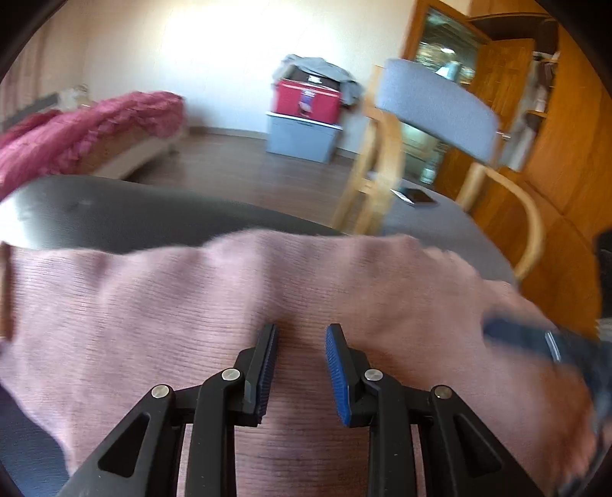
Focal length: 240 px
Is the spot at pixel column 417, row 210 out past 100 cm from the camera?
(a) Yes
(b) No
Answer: (b) No
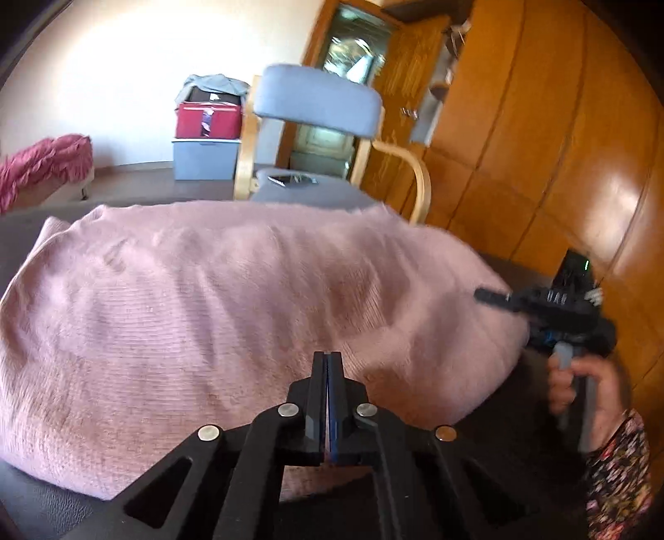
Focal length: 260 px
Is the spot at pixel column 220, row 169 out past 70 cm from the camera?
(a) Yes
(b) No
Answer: (a) Yes
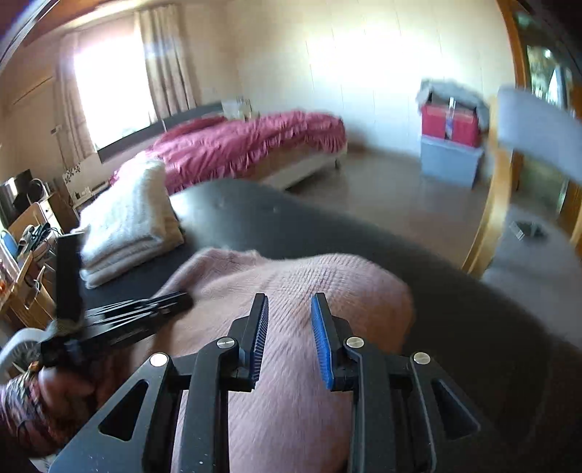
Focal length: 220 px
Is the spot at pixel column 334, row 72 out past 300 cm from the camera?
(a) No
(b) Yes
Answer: (a) No
